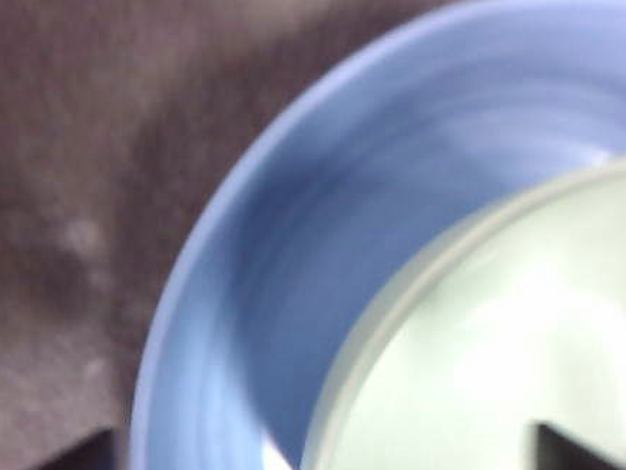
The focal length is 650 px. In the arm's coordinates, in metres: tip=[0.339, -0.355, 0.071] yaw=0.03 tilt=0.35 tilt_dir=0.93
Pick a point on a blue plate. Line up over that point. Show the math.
Blue plate: at (506, 90)
Spot straight below the gripper: (318, 422)
Offset right in the picture: about 0.050 m
Offset up in the picture: about 0.073 m
Picture right, in the arm's axes = (cos(yaw), sin(yaw)) = (cos(0.03), sin(0.03)) = (1.000, 0.030)
Picture up, in the arm's axes = (-sin(yaw), cos(yaw)) = (-0.030, 1.000)
Move = offset right * picture right + offset up * picture up = 0.050 * (1.000, 0.030) + 0.073 * (-0.030, 1.000) = (0.048, 0.074) m
New position = tip + move = (0.339, -0.355) + (0.048, 0.074) = (0.387, -0.281) m
Distance to move = sqrt(0.048^2 + 0.074^2) = 0.088 m
Already lined up (within 0.02 m)? 0.088 >= 0.02, so no
